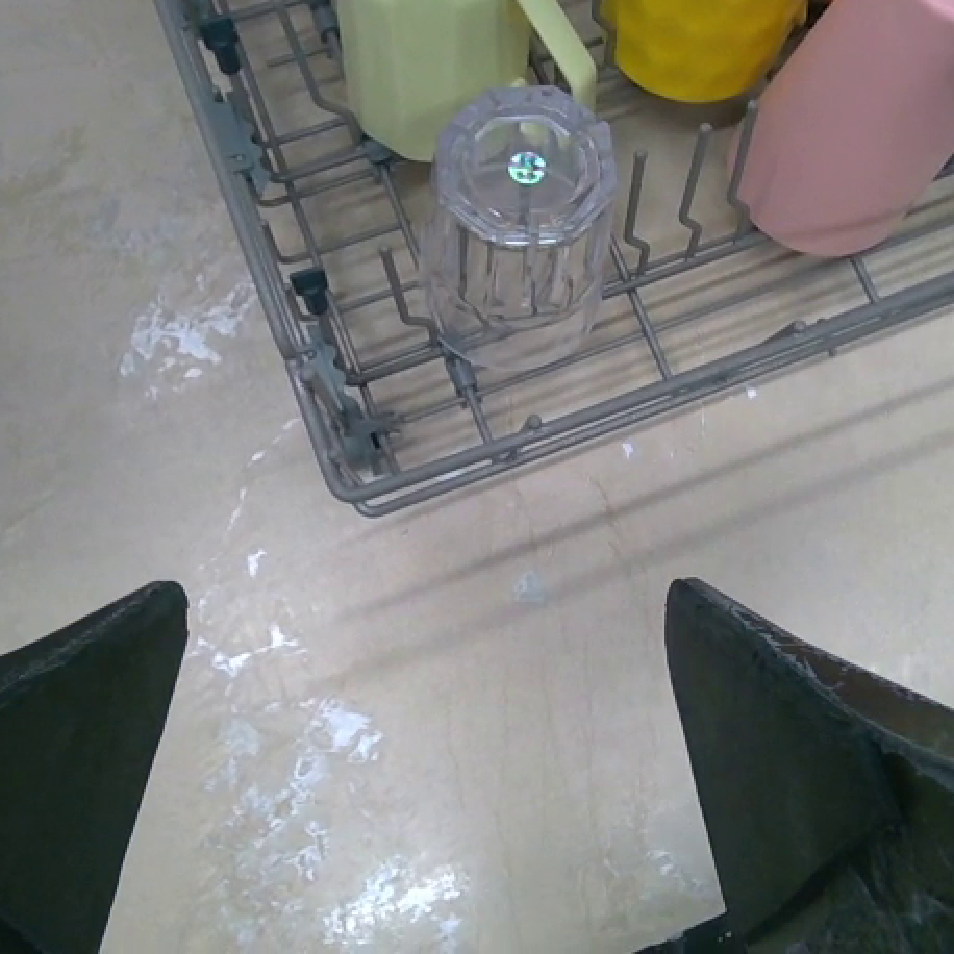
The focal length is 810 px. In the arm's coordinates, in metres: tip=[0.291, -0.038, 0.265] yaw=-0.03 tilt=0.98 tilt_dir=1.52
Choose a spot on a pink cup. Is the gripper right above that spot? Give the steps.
Pink cup: at (900, 69)
Going straight down, the gripper lands at: (430, 587)
Gap right in the picture ≈ 0.162 m
Gap up in the picture ≈ 0.178 m
Picture right, in the arm's axes = (cos(yaw), sin(yaw)) = (cos(-0.03), sin(-0.03)) = (1.000, -0.030)
Picture up, in the arm's axes = (-sin(yaw), cos(yaw)) = (0.030, 1.000)
Move = gap right * picture right + gap up * picture up = 0.162 * (1.000, -0.030) + 0.178 * (0.030, 1.000) = (0.167, 0.173) m
Target = tip + move = (0.291, -0.038) + (0.167, 0.173) = (0.458, 0.135) m
Distance to move = sqrt(0.167^2 + 0.173^2) = 0.240 m
Lined up (within 0.02 m)? 0.240 >= 0.02, so no
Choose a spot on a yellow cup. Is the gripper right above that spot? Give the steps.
Yellow cup: at (700, 21)
Going straight down, the gripper lands at: (430, 587)
Gap right in the picture ≈ 0.111 m
Gap up in the picture ≈ 0.233 m
Picture right, in the arm's axes = (cos(yaw), sin(yaw)) = (cos(-0.03), sin(-0.03)) = (1.000, -0.030)
Picture up, in the arm's axes = (-sin(yaw), cos(yaw)) = (0.030, 1.000)
Move = gap right * picture right + gap up * picture up = 0.111 * (1.000, -0.030) + 0.233 * (0.030, 1.000) = (0.118, 0.230) m
Target = tip + move = (0.291, -0.038) + (0.118, 0.230) = (0.409, 0.192) m
Distance to move = sqrt(0.118^2 + 0.230^2) = 0.259 m
Lined up (within 0.02 m)? 0.259 >= 0.02, so no
